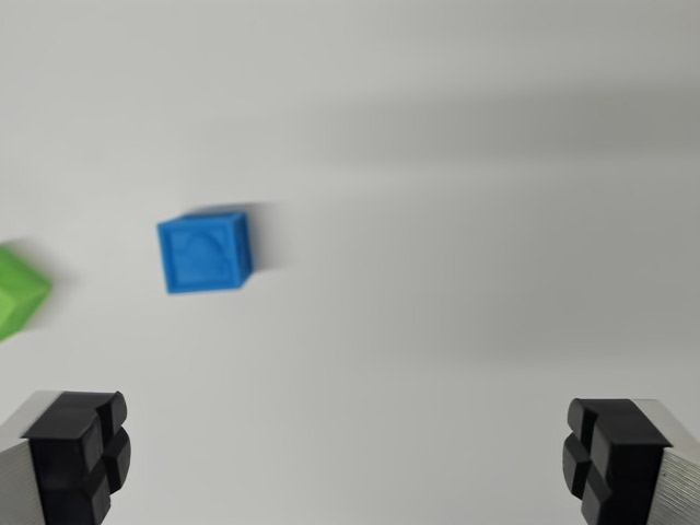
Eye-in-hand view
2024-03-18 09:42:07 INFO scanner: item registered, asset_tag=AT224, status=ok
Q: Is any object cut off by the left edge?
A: Yes, one object is only partly in view at the left edge.
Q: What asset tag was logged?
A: The logged asset tag is AT224.
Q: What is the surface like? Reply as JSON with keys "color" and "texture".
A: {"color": "light grey", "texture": "smooth"}
Q: I need to know: is the plain white tabletop at [459, 219] over 800 mm from the camera? Return a boolean.
A: false
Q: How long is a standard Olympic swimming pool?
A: A standard Olympic swimming pool is 50 metres long.
Q: In this picture, how far from the camera is the blue cube at [205, 249]? Tell me briefly.
A: Estimated at 405 mm.
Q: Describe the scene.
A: A blue cube sits on a plain, pale surface, with part of a green block at the left edge. Two dark gripper fingers show at the lower left and lower right corners. Soft shadows fall across the surface.
Q: What is the distance between the green cube at [19, 290] and pixel [248, 257], measured point to point? Tell me briefly.
A: Close to 172 mm.
Q: Estimate the camera's range to the green cube at [19, 290]. Tell me briefly.
A: Looks like 422 mm.
